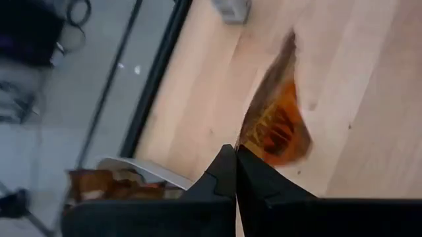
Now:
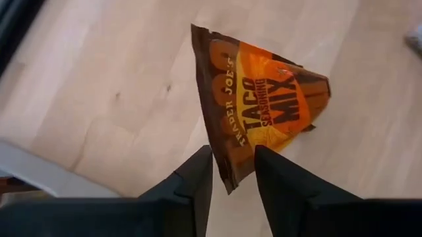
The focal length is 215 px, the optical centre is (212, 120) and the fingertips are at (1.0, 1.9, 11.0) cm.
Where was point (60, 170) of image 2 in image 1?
[182, 178]
